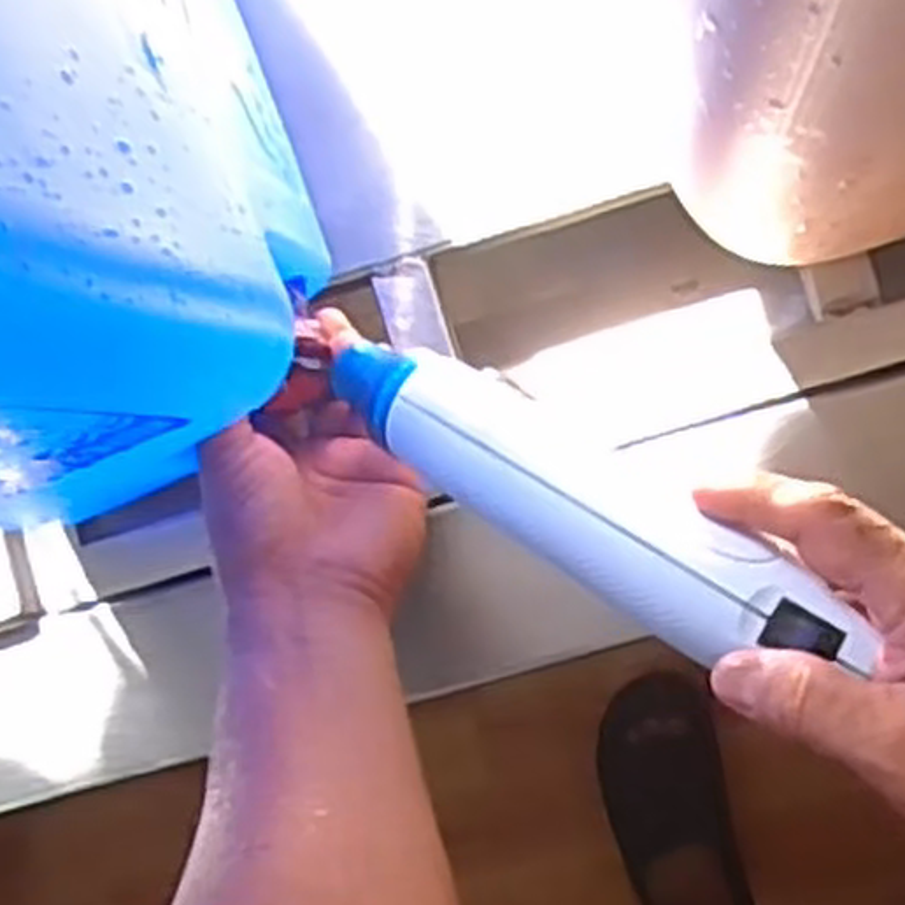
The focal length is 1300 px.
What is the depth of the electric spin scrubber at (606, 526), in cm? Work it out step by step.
Edge pixels: (337, 354), (868, 674)
Real size ≈ 20.3 cm
Size in the image = √((868 − 337)² + (674 − 354)²) = 620 px
Depth = focal length × real size ÷ size in the image = 1300 × 20.3 ÷ 620 = 42.6 cm
